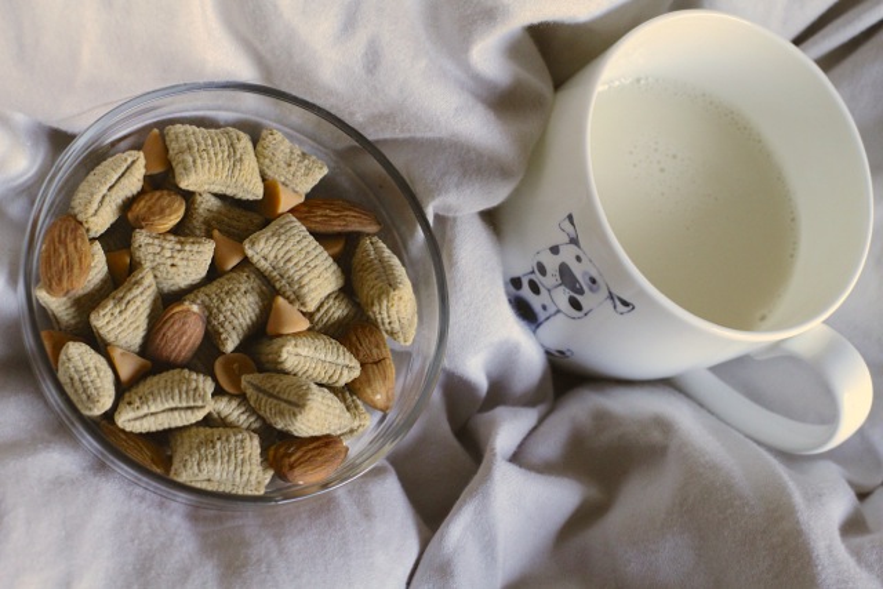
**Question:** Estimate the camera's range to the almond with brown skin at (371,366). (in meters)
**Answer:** 0.406 m.

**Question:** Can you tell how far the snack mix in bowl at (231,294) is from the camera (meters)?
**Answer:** 0.392 m from the camera.

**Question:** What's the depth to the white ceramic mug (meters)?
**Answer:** Somewhere near 0.428 m.

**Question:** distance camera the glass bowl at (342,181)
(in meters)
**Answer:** Depth: 0.430 m.

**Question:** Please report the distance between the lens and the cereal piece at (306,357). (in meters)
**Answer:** I'd say 0.386 m.

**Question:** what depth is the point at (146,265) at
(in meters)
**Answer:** About 0.384 m from the camera.

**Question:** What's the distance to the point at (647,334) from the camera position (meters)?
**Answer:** 0.400 m from the camera.

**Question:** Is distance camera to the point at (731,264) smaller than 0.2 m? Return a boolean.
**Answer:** false

